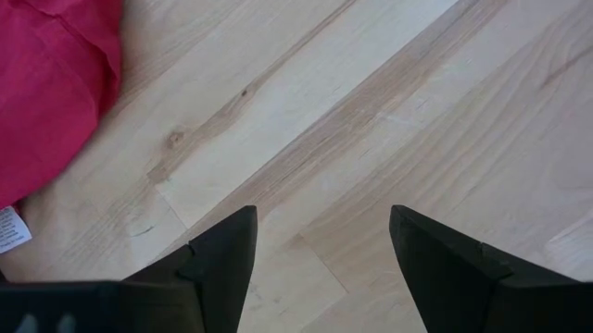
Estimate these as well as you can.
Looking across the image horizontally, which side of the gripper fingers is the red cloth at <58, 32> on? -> Left
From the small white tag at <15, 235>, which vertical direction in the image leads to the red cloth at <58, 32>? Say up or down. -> Up
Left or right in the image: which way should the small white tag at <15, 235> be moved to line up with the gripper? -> Right
